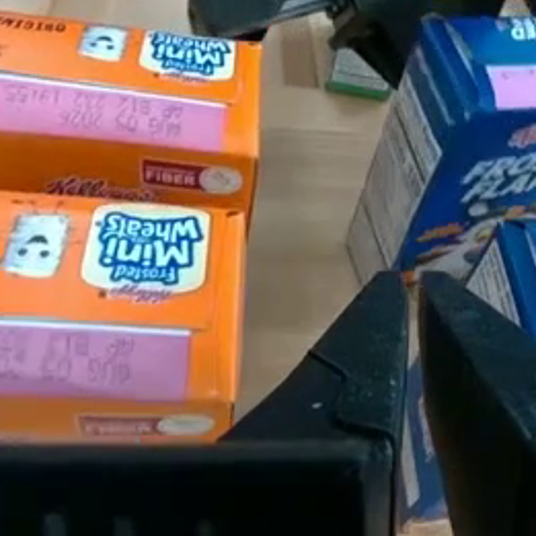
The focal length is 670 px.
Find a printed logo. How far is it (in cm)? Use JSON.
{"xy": [194, 56], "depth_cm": 16.3}
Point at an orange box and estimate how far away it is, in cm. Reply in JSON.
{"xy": [25, 319], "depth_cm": 11.5}
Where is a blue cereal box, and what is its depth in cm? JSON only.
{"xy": [532, 101], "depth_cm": 18.2}
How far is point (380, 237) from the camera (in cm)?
24.7
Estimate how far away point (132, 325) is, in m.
0.119
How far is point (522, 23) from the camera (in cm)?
20.4
